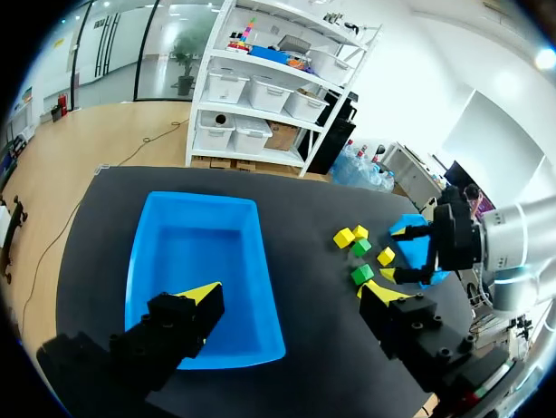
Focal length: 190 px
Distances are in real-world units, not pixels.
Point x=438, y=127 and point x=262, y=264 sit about 11.8 feet from each other.
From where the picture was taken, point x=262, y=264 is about 0.8 feet away.
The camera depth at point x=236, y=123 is 4.8 feet.
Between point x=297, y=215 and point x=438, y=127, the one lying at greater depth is point x=438, y=127.
